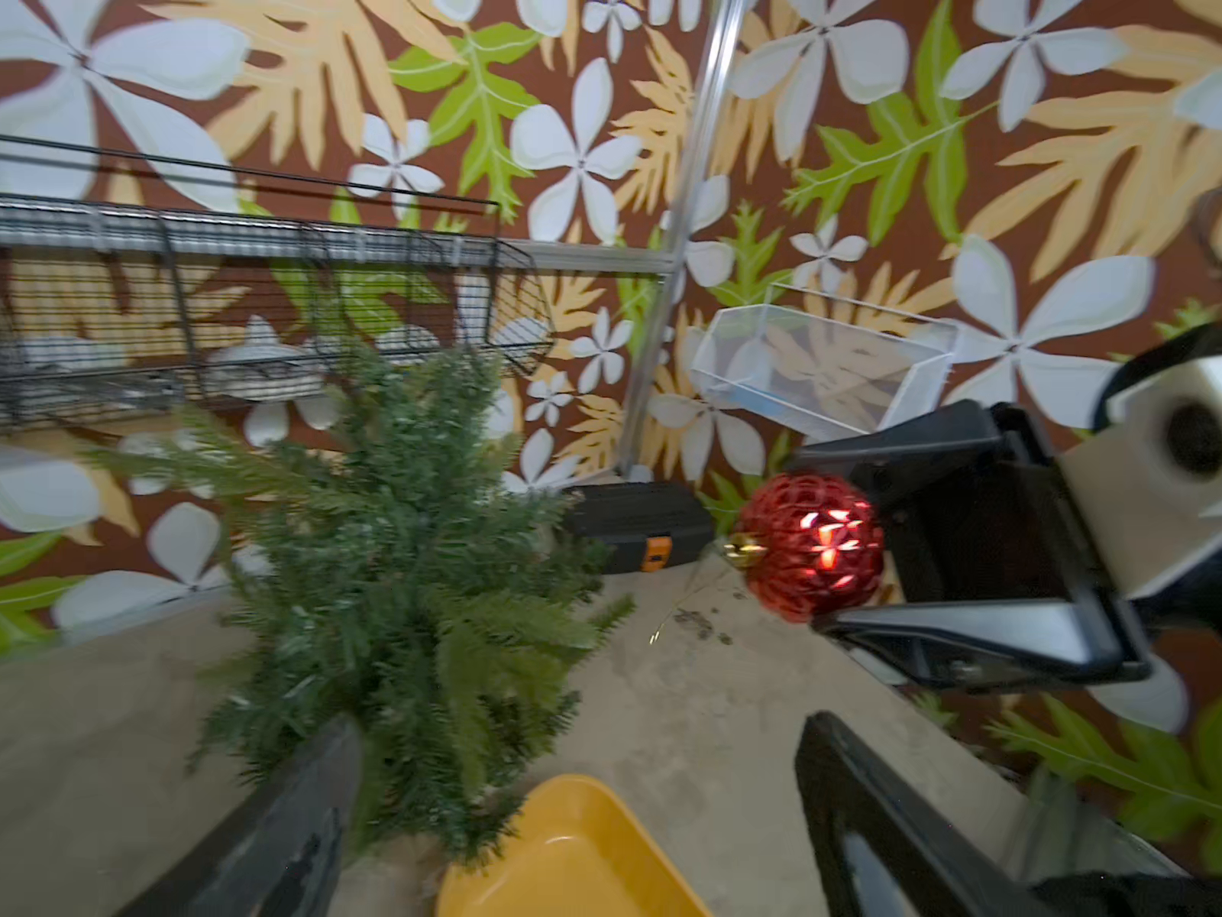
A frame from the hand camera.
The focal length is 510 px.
Input: Dragging the faceted red ornament to the right in the image: away from the centre or toward the centre?
(A) toward the centre
(B) away from the centre
Output: B
Input: In which direction, right or left, would the faceted red ornament travel across the frame if it were taken away from the middle?
(A) right
(B) left
Output: A
